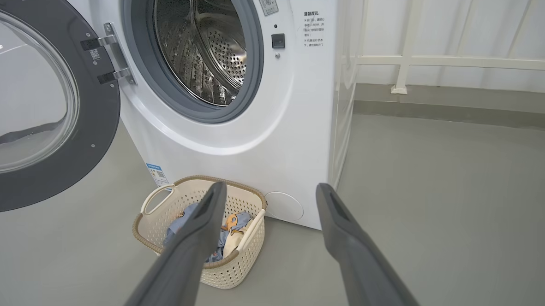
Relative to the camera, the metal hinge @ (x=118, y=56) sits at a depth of 48.7 centimetres.
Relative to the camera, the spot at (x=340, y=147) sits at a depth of 54.8 centimetres.
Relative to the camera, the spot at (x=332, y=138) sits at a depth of 41.4 centimetres.
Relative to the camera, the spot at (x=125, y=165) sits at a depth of 92.7 centimetres.
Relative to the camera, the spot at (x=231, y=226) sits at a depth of 51.4 centimetres.
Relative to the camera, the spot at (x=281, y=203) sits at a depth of 55.5 centimetres.
